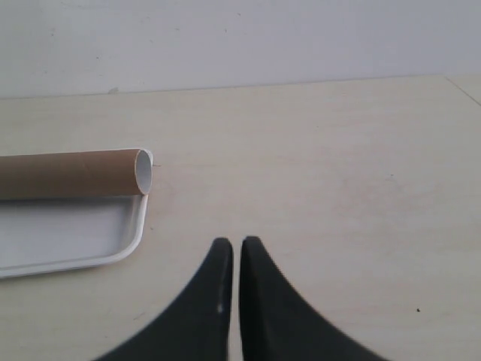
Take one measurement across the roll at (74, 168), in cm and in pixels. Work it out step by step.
True size ≈ 4.5 cm
Endpoints: (74, 153), (76, 196)
Apparent size = √((76 − 74)² + (196 − 153)²) = 43 px
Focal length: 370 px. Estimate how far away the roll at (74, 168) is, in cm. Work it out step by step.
Distance = focal length × true size ÷ apparent size = 370 × 4.5 ÷ 43 = 38.7 cm
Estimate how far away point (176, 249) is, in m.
0.339
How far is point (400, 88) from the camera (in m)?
0.597
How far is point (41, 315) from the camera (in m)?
0.291
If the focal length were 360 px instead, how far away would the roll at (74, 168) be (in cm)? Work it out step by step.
Distance = focal length × true size ÷ apparent size = 360 × 4.5 ÷ 43 = 37.7 cm
